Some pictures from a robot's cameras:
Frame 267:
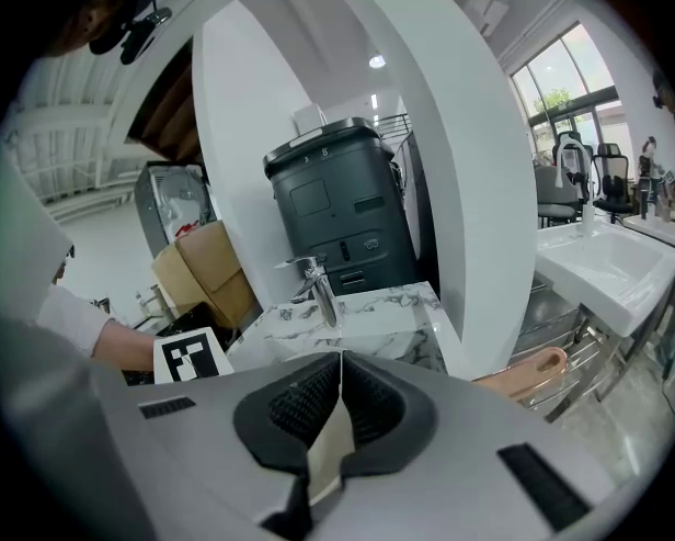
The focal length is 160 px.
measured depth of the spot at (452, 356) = 174 mm
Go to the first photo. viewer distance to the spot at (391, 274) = 710 mm
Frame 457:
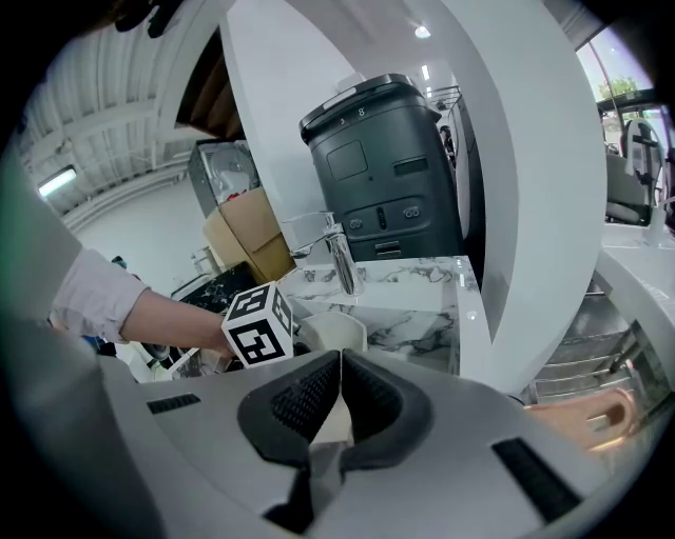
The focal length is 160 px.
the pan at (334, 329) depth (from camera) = 335 mm
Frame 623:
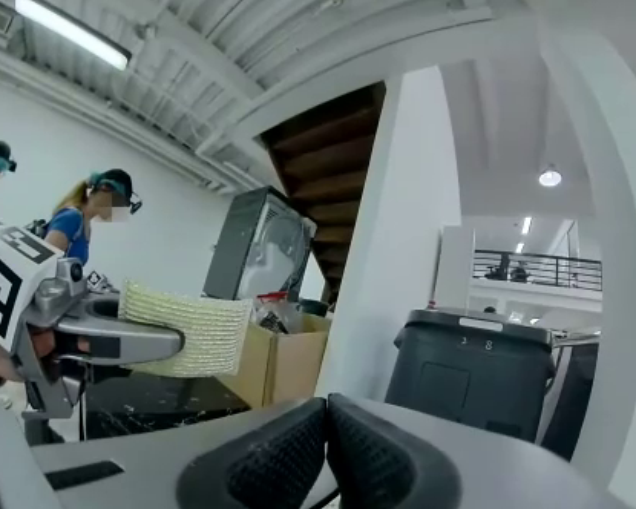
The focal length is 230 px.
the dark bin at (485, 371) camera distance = 585 mm
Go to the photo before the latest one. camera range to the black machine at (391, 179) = 521 mm
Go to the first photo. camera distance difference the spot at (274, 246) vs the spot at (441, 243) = 432 mm
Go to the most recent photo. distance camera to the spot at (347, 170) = 2275 mm
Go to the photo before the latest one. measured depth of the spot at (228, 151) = 1224 mm
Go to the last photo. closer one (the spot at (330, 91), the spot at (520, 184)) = the spot at (330, 91)
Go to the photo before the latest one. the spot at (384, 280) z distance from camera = 338 mm
